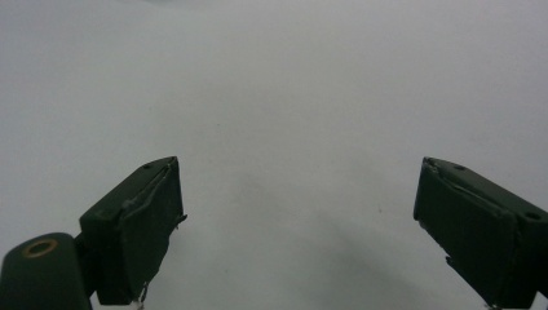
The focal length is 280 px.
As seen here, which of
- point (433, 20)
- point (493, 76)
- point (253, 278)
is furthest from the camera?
point (433, 20)

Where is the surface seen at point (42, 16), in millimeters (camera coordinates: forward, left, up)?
(177, 147, 88)

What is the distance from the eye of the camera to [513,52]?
210 mm

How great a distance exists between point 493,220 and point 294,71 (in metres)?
0.136

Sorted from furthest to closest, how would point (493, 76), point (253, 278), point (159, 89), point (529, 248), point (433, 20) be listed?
point (433, 20)
point (493, 76)
point (159, 89)
point (253, 278)
point (529, 248)

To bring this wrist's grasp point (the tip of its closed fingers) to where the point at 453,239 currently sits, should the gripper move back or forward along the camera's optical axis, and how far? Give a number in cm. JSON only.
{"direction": "back", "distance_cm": 3.6}

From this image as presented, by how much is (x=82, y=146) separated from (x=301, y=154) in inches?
4.32

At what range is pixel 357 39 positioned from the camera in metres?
0.198

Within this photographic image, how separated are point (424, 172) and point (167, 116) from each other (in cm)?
12.5

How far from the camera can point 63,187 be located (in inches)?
4.99

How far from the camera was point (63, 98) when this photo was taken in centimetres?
15.0

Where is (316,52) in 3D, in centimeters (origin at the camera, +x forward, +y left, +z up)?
(18.7, -2.8, 6.8)

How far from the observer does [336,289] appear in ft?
0.389

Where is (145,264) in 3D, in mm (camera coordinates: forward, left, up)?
(71, 33, -28)

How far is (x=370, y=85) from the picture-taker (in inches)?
6.98

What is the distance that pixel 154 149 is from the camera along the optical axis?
141mm

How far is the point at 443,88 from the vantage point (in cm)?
18.3

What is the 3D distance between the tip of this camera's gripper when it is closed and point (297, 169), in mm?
32

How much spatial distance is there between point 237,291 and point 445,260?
0.314ft

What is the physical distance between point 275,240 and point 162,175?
6.5 cm

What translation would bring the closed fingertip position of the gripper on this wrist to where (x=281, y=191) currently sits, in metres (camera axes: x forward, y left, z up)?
(0.025, 0.005, -0.012)

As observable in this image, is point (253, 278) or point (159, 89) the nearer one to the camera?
point (253, 278)

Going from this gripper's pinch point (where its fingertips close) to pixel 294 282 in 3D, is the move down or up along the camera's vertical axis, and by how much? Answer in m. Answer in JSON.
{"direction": "down", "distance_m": 0.047}

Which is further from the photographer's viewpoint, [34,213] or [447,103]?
[447,103]

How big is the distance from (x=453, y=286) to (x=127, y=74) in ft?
0.654

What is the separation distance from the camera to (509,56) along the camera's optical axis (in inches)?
8.17
